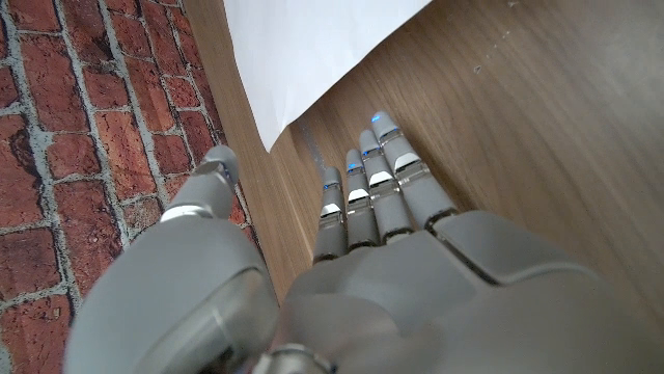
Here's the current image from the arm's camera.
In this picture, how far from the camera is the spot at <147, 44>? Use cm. Maybe 54.6 centimeters.
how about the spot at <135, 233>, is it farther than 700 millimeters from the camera no
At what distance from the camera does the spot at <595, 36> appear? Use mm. Its depth is about 139 millimeters.
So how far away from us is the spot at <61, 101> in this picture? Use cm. Somewhere near 41.5 centimeters.
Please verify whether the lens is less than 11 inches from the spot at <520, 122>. yes
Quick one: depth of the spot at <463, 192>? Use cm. Roughly 20.0 centimeters.
